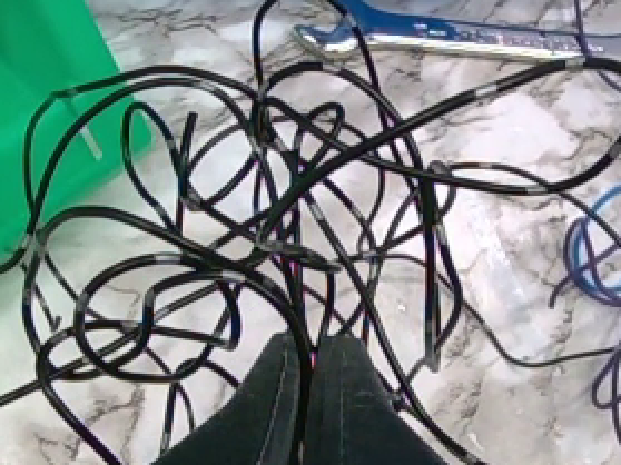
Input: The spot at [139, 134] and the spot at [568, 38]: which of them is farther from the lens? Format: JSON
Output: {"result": "spot at [568, 38]"}
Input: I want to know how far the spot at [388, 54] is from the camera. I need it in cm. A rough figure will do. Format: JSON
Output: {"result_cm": 29}
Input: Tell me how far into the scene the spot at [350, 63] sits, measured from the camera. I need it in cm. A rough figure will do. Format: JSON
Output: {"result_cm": 29}
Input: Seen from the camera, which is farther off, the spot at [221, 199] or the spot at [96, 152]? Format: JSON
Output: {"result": "spot at [221, 199]"}
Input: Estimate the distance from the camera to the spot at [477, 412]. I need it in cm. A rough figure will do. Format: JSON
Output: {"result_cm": 26}
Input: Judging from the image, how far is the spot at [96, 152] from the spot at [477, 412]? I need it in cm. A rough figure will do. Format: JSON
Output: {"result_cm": 13}
